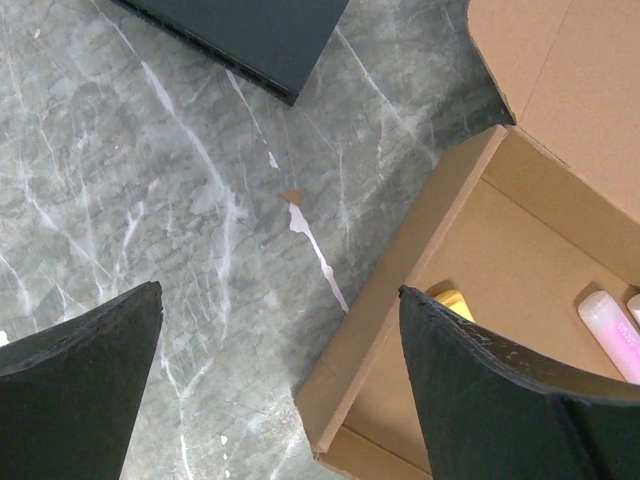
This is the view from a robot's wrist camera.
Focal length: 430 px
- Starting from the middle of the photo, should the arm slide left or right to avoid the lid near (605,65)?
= left
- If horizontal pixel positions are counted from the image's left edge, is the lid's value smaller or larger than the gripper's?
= larger
